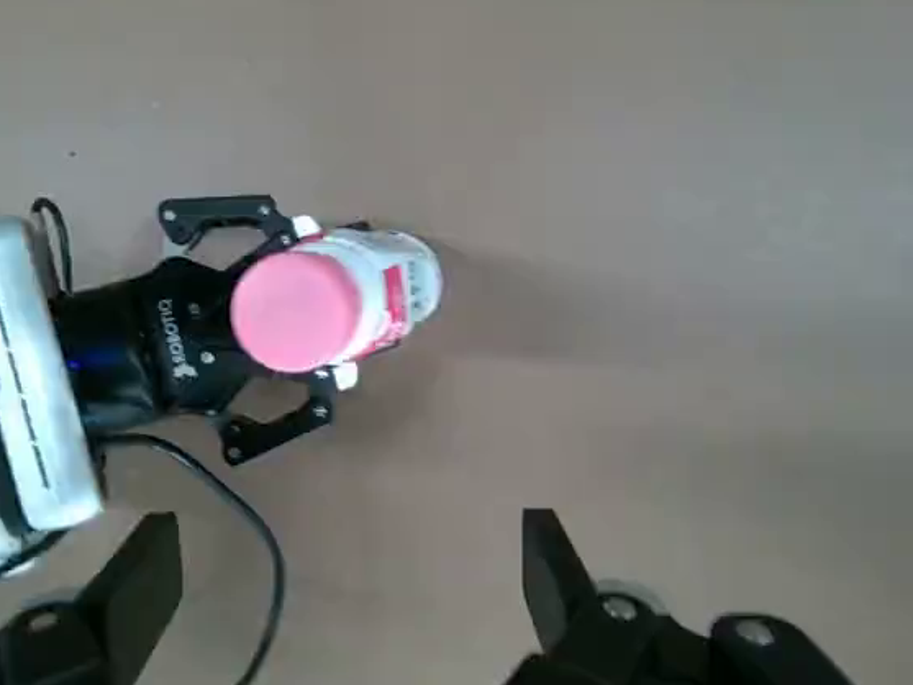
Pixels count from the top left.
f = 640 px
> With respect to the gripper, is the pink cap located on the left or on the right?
left
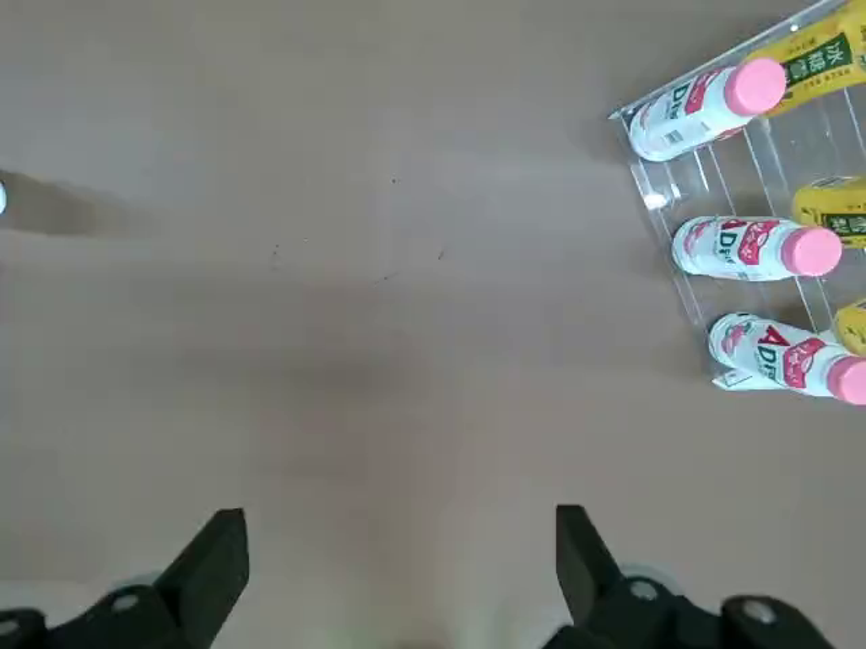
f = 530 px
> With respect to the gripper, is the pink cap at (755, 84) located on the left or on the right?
right
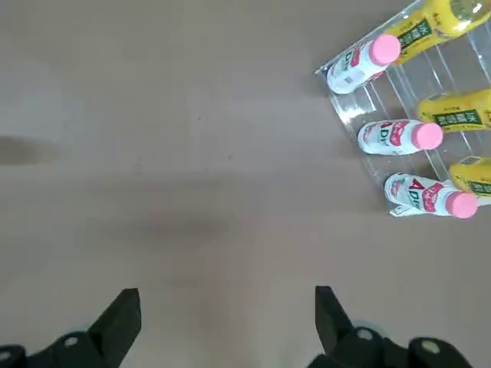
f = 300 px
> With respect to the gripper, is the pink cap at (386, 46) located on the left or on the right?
right
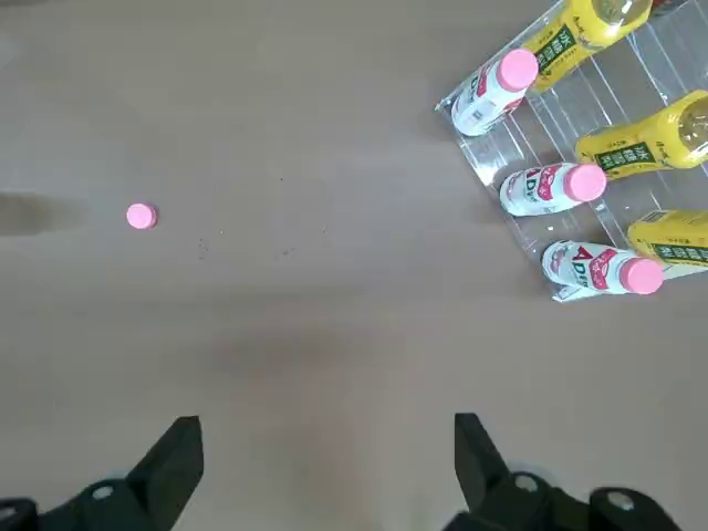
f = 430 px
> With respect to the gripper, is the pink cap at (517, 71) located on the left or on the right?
right
